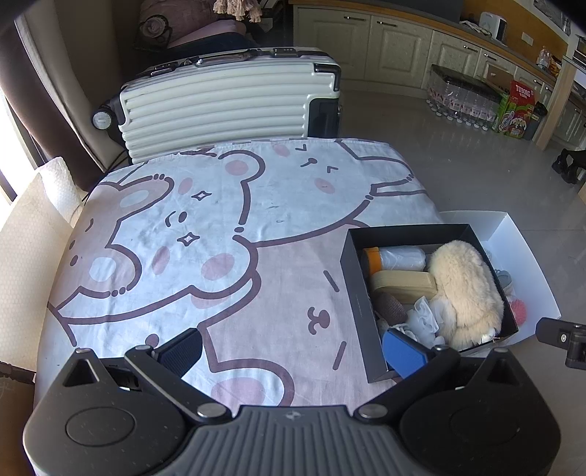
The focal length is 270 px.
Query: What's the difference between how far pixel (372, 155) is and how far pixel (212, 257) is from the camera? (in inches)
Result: 4.6 inches
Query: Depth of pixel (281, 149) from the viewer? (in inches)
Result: 17.4 inches
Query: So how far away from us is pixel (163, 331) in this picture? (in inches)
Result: 10.9 inches
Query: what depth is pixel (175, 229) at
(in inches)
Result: 13.7 inches
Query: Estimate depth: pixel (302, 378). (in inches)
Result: 9.8 inches
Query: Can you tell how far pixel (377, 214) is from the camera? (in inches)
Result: 14.1 inches
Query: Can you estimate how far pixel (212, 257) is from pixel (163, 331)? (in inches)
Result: 4.2 inches
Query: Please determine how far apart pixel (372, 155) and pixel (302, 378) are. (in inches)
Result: 15.1 inches
